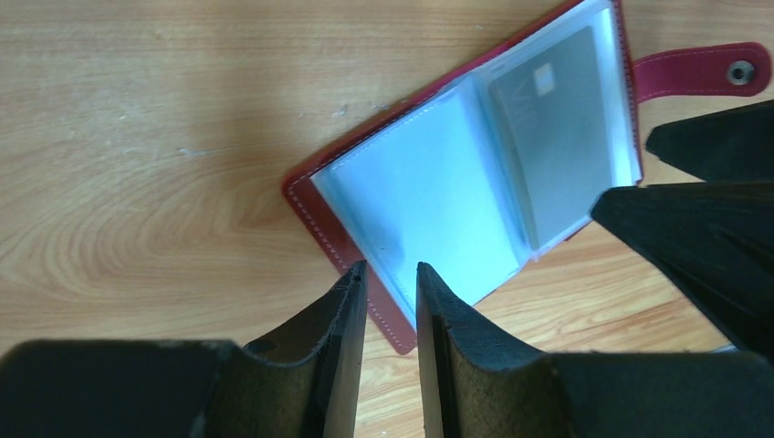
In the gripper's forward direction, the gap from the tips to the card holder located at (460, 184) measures 3.3 centimeters.
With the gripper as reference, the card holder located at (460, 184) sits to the right.
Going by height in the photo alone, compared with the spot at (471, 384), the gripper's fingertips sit higher.
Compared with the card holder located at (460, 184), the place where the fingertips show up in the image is lower.
